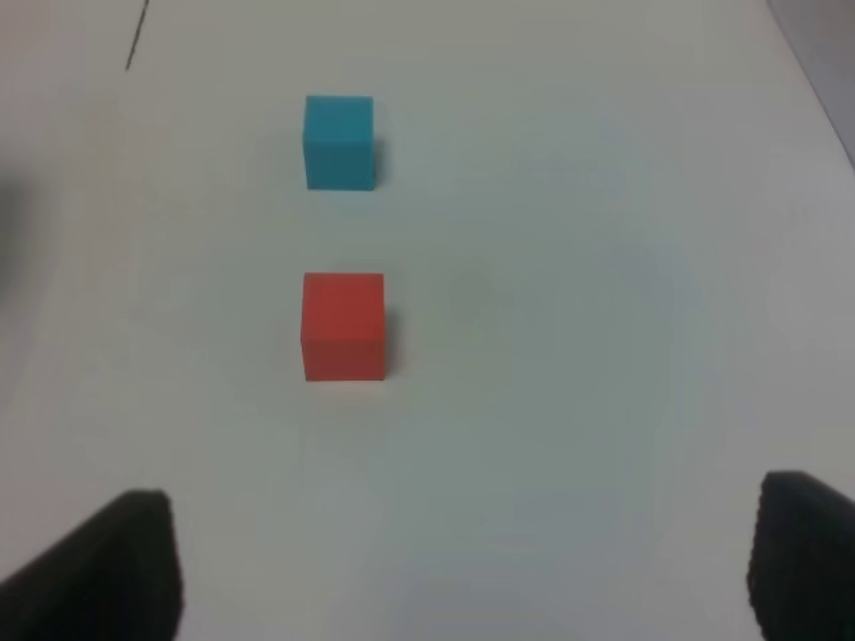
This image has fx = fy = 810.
Hey, quick question: would the plain matte cyan-blue cube at [339, 120] be narrow enough for the gripper if the fingers open to 8.8 centimetres?
(1) No
(2) Yes
-> (2) Yes
Is the red block at [342, 333] thinner than 6.2 centimetres in width?
(1) No
(2) Yes
-> (2) Yes
To bring the plain matte cyan-blue cube at [339, 120] over to the red block at [342, 333], does the robot need to move it down or up in the image?
(1) up
(2) down
-> (2) down
